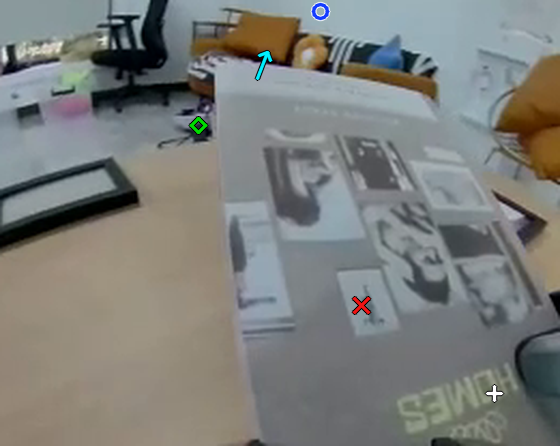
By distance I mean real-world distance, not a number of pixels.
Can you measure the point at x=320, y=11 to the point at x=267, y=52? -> 0.59 meters
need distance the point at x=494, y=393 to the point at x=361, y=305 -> 0.07 meters
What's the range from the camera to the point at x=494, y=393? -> 0.10 meters
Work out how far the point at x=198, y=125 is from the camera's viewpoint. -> 2.24 meters
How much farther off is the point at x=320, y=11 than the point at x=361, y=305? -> 2.63 meters
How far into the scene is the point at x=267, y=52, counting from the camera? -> 2.94 meters
